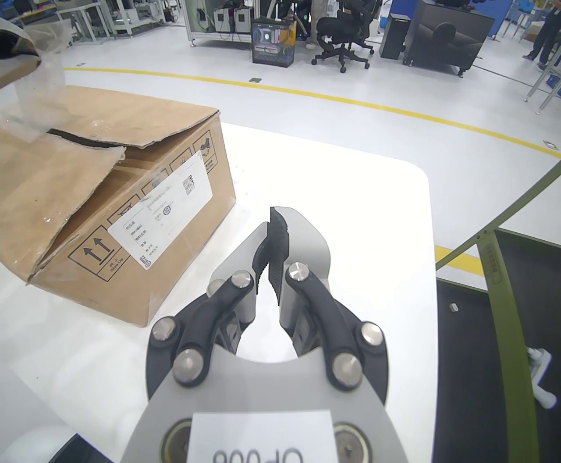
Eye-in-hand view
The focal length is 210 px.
In the depth comparison of the spot at pixel (326, 318) and the spot at pixel (130, 416), the closer one is the spot at pixel (326, 318).
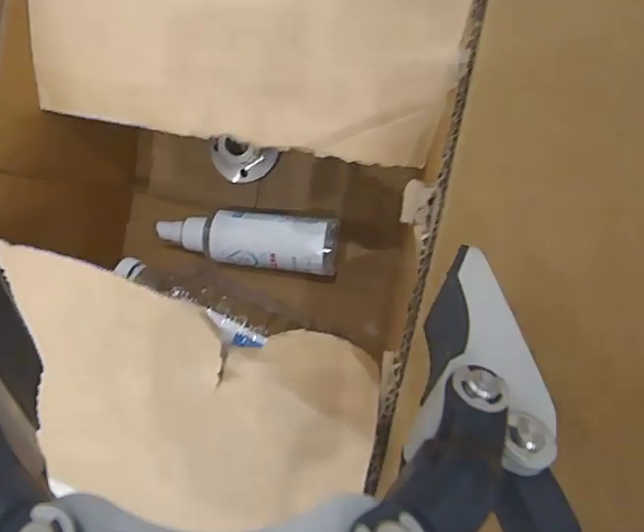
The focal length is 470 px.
In the depth comparison of the spot at pixel (62, 452) and the spot at pixel (454, 497), the closer one is the spot at pixel (454, 497).
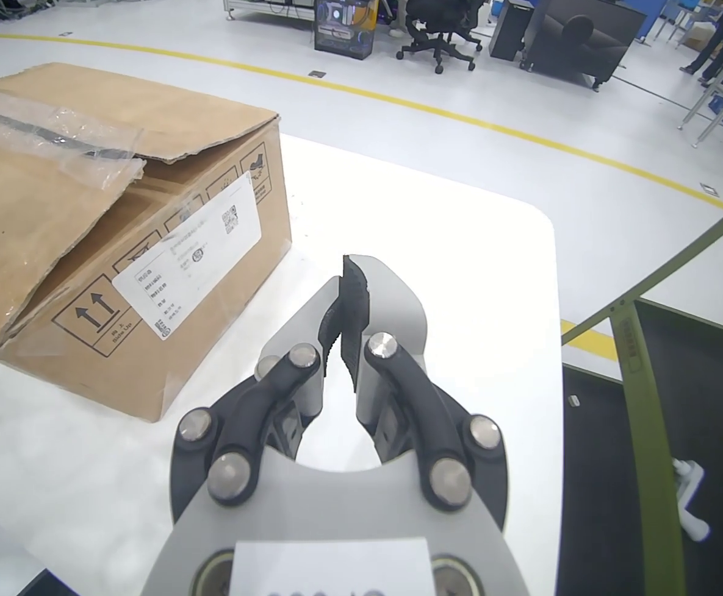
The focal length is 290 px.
In the depth comparison of the spot at pixel (95, 361) and the spot at pixel (265, 575), the closer one is the spot at pixel (265, 575).
